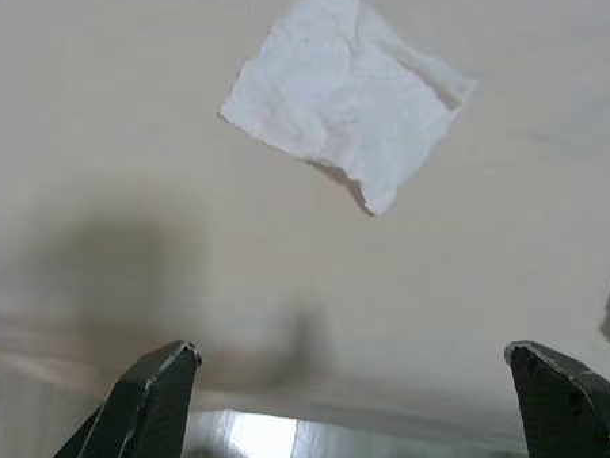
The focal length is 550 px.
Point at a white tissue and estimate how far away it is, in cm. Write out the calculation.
Location: (335, 91)
Opposite edges: (265, 40), (427, 155)
Span in pixels = sqrt((427 - 265)**2 + (155 - 40)**2) = 199 px
Actual span ~ 9.6 cm
Distance = focal length * actual span / span in pixels = 550 * 9.6 / 199 = 26.5 cm
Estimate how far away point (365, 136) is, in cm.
26.3
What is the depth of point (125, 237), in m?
0.24
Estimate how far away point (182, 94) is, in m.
0.25
